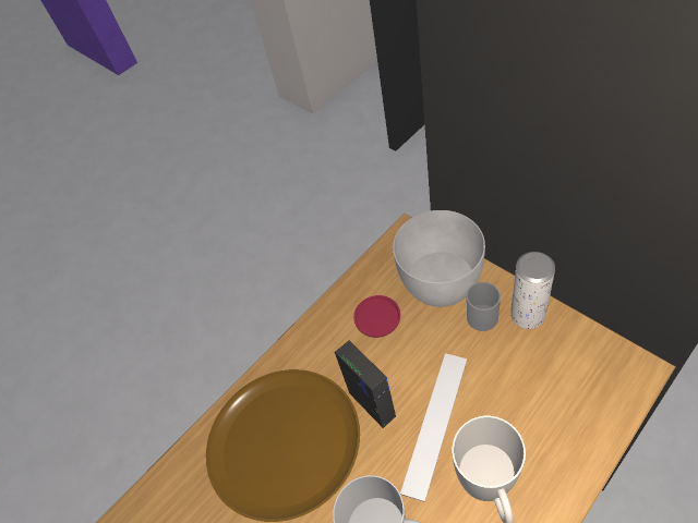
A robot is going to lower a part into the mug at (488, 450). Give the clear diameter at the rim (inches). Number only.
3
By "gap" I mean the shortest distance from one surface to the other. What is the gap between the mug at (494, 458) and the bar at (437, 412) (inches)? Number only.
1
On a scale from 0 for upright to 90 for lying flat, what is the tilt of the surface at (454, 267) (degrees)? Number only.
90
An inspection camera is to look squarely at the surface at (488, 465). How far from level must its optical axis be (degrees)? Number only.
90
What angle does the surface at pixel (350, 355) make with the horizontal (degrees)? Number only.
0
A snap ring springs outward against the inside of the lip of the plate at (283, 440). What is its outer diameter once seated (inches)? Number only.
8
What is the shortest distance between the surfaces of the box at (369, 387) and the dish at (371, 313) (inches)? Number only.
3
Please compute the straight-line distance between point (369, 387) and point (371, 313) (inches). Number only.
9
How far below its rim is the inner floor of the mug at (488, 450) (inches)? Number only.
3
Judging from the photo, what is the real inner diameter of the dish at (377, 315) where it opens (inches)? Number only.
3
